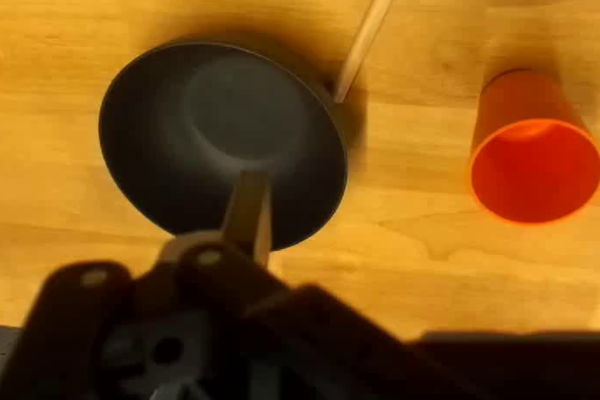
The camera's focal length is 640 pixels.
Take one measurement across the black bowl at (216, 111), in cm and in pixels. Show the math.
True size ≈ 16.8 cm
Edge pixels: (99, 120), (346, 158)
Apparent size = sqrt((346 - 99)^2 + (158 - 120)^2) = 250 px
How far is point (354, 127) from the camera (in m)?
0.47
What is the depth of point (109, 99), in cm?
41.7
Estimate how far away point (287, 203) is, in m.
0.48
